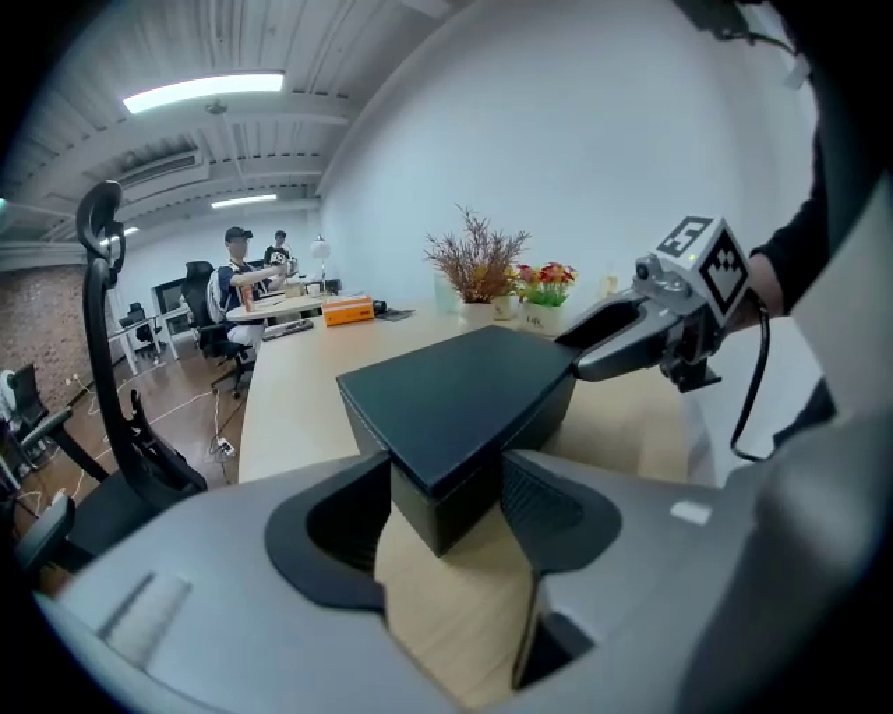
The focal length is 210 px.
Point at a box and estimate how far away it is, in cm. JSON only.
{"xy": [355, 308], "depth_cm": 63.3}
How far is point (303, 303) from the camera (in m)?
1.06
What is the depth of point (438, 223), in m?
1.29
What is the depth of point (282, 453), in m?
0.18
